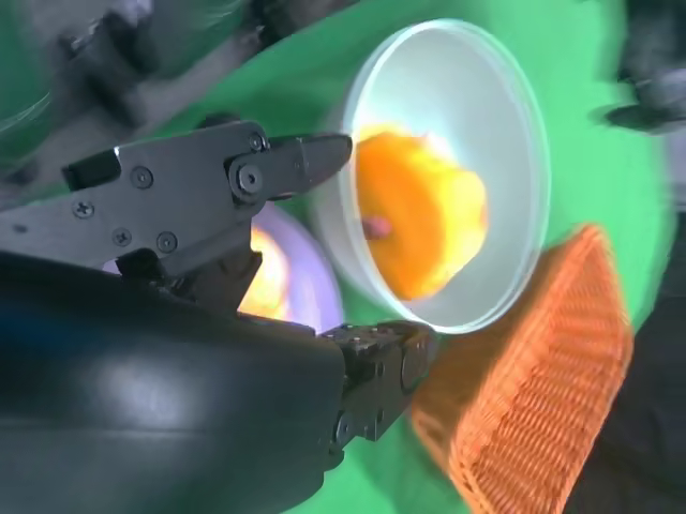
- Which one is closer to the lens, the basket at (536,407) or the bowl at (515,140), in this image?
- the bowl
